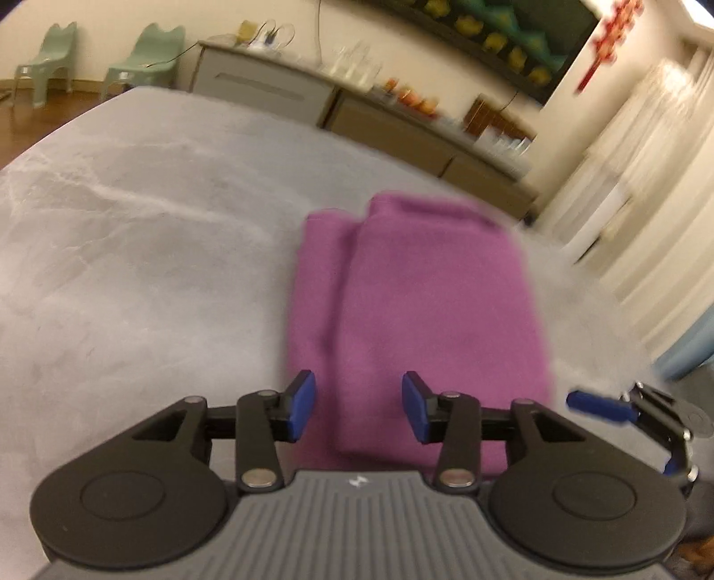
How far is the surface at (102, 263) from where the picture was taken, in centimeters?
Roughly 17.5 cm.
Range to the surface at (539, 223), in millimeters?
Roughly 1885 mm.
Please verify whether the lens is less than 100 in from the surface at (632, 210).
Yes.
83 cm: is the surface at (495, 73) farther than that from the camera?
Yes.
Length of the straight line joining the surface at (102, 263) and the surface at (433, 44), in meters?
Roughly 1.773 m.
